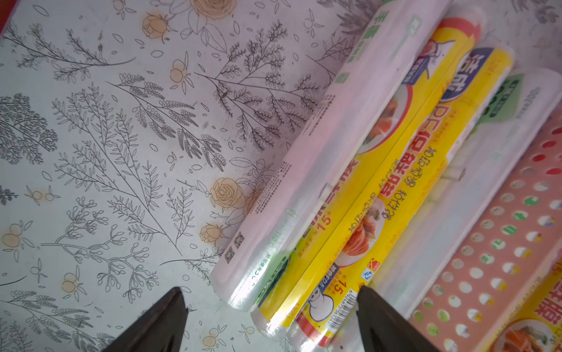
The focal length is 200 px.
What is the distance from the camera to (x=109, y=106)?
0.164 meters

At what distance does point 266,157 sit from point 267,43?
9.3 centimetres

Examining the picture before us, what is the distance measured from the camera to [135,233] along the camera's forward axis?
178mm

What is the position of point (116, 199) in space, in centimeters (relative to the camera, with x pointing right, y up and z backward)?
(-13.9, -1.4, -17.2)

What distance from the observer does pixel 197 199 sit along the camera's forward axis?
0.181m

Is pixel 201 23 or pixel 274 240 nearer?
pixel 274 240

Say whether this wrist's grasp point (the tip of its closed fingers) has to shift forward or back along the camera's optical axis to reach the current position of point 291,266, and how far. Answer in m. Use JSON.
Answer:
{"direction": "forward", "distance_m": 0.067}

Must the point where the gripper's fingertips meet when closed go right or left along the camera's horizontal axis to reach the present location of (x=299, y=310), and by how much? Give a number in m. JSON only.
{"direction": "right", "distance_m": 0.021}

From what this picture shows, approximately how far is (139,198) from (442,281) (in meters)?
0.278

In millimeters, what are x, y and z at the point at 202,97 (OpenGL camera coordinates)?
(-63, 69, -172)

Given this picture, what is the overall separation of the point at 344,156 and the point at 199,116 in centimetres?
12.7

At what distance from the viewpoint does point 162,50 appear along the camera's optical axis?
0.537ft

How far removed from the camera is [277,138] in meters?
0.183

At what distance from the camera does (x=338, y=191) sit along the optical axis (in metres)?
0.162

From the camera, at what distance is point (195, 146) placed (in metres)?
0.176

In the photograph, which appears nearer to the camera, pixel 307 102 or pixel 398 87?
pixel 398 87

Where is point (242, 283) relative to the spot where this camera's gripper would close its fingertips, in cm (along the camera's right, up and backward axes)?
(-2.4, -2.0, -5.0)

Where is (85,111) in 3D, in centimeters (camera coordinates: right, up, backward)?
(-15.6, 5.5, -16.2)

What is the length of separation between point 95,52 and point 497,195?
36.7 cm

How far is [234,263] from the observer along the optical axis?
0.148m

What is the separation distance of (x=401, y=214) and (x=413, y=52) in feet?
0.387

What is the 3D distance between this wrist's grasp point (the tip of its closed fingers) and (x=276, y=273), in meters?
0.061

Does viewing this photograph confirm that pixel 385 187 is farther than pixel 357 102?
Yes

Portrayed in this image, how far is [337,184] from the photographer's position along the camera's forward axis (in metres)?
0.164

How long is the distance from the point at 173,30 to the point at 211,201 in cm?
13.8
